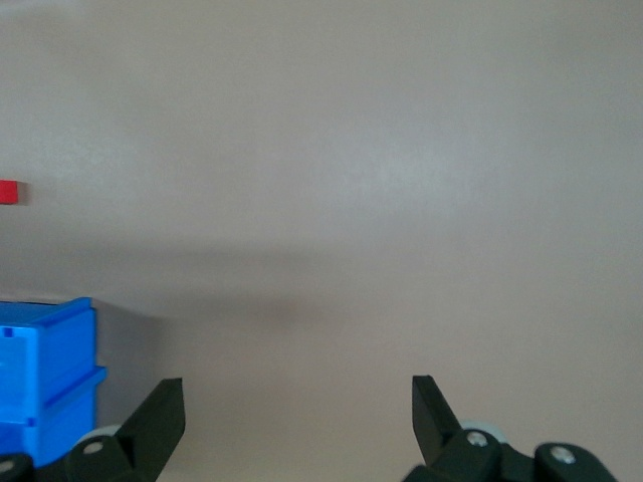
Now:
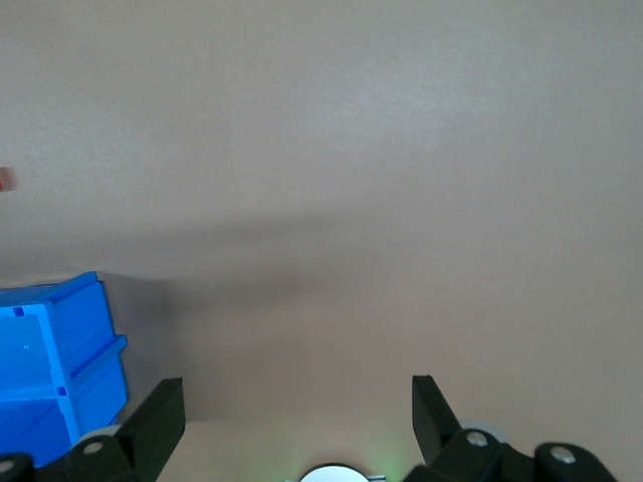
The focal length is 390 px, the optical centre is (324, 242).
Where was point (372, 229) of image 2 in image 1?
[372, 300]
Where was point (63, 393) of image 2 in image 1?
[32, 424]
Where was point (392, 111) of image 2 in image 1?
[408, 193]
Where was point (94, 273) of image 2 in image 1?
[89, 300]
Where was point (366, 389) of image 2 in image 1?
[341, 461]
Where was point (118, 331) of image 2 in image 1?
[99, 363]
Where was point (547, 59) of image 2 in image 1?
[555, 170]
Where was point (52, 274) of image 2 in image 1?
[46, 293]
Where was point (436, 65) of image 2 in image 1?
[454, 159]
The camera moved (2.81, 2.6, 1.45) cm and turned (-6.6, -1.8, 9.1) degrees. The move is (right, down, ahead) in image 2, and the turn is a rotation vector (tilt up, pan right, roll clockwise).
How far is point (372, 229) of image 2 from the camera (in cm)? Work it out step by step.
In image 1: (372, 300)
Lens distortion: small
Without the rotation = (372, 300) rotated by (6.6, 1.8, -9.1) degrees = (389, 246)
Disparity in x = 389 - 372 = 17 px
Pixels from centre = 389 - 324 = 65 px
Depth = (focal length * move right - pixels from centre * move ahead) / disparity = (390 * 2.81 - 65 * 1.45) / 17 = (1095.9 - 94.25) / 17 = 1001.65 / 17 = 58.9 cm
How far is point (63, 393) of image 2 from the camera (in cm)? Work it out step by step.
In image 1: (32, 424)
Lens distortion: small
Without the rotation = (32, 424) rotated by (6.6, 1.8, -9.1) degrees = (91, 408)
Disparity in x = 91 - 63 = 28 px
Pixels from centre = 91 - 324 = -233 px
Depth = (focal length * move right - pixels from centre * move ahead) / disparity = (390 * 2.81 - (-233) * 1.45) / 28 = (1095.9 - (-337.85)) / 28 = 1433.75 / 28 = 51.2 cm
